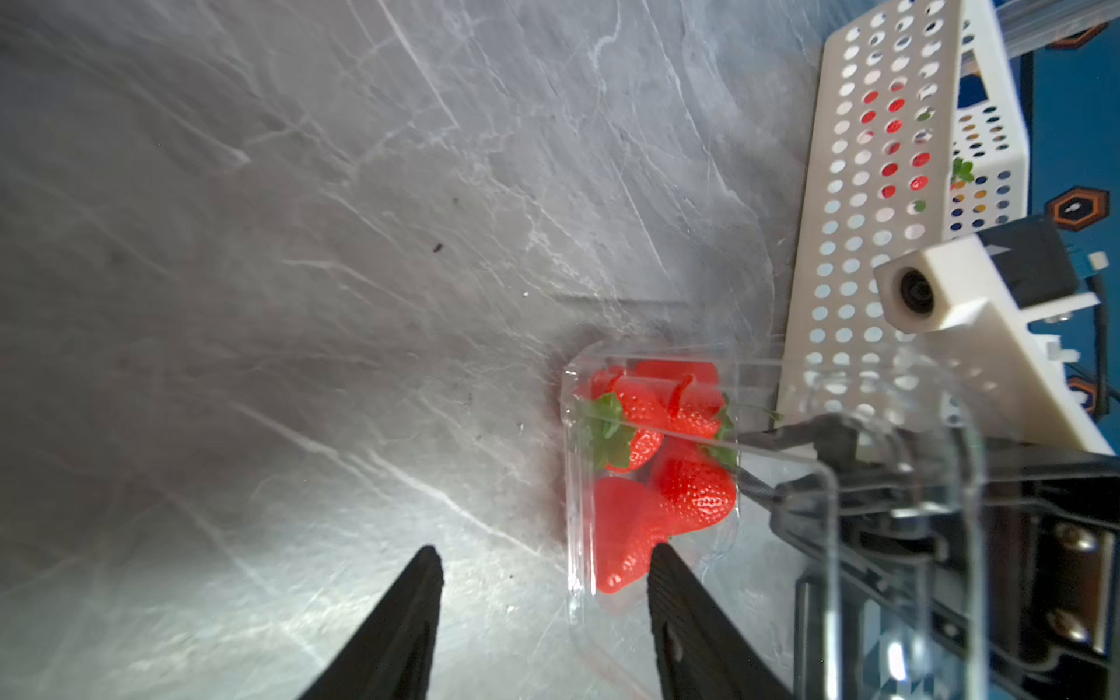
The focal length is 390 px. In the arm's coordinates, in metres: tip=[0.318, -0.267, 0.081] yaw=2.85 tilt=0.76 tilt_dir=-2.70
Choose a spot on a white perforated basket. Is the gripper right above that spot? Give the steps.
White perforated basket: pixel (892, 129)
Going straight down, the gripper lands at: (451, 489)
Offset right in the image ≈ 0.276 m
Offset up in the image ≈ 0.182 m
Image right, in the arm's axes = (cos(yaw), sin(yaw)) = (cos(2.85), sin(2.85)) = (-0.958, 0.287)
Image up, in the arm's axes = (-sin(yaw), cos(yaw)) = (-0.287, -0.958)
Move = offset right × image right + offset up × image up = 0.276 × (-0.958, 0.287) + 0.182 × (-0.287, -0.958) = (-0.317, -0.095) m
Goal = tip + move = (0.318, -0.267) + (-0.317, -0.095) = (0.001, -0.362) m
Length of the move = √((-0.317)² + (-0.095)²) = 0.331 m
Lined up (within 0.02 m)? 0.331 ≥ 0.02, so no
